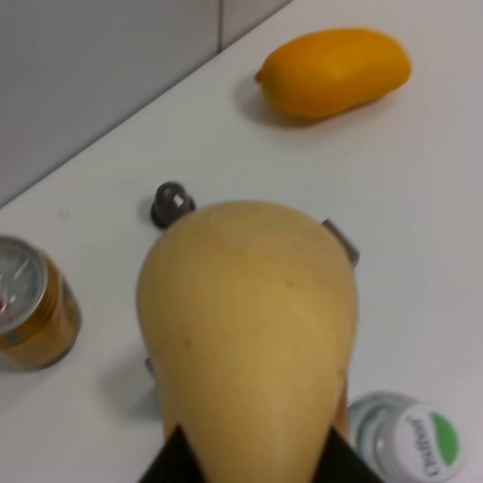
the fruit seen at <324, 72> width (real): 6.1 centimetres
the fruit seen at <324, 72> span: 10.9 centimetres
